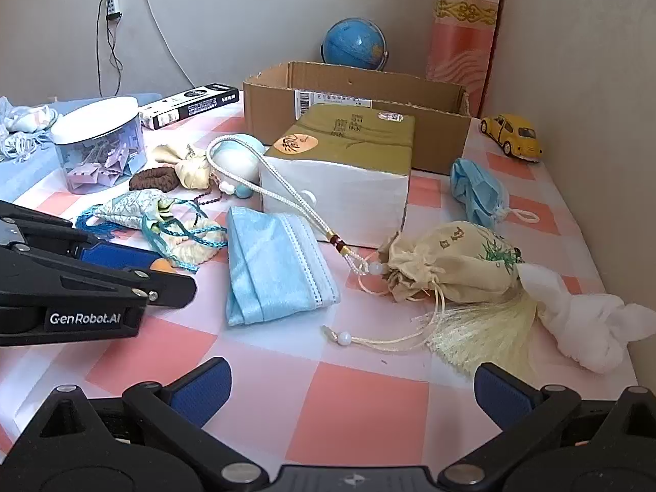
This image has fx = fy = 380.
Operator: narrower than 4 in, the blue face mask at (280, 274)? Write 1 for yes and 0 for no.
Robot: 1
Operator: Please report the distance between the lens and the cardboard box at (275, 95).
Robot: 13.2 in.
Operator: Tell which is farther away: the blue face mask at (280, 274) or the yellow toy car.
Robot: The yellow toy car.
